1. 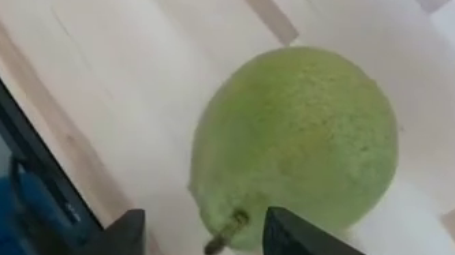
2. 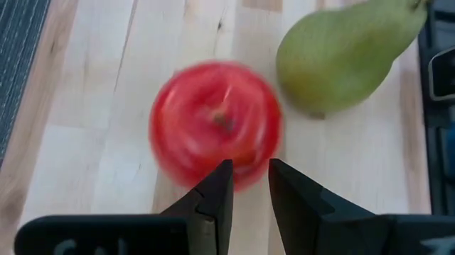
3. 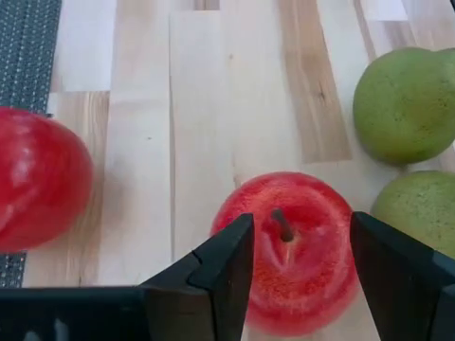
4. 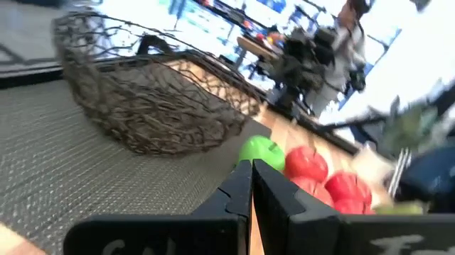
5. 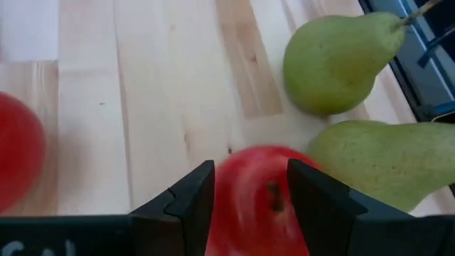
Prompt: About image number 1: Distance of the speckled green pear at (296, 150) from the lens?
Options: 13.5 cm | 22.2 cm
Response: 13.5 cm

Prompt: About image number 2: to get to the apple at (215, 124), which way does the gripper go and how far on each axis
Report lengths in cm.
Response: 1.7 cm to the left, 1.7 cm up and 1.8 cm forward.

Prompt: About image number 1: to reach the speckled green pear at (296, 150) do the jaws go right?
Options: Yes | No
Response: Yes

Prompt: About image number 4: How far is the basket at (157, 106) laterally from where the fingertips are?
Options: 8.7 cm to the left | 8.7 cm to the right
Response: 8.7 cm to the left

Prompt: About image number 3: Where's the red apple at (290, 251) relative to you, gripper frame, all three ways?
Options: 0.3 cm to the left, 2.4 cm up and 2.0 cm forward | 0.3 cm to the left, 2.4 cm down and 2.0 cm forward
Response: 0.3 cm to the left, 2.4 cm down and 2.0 cm forward

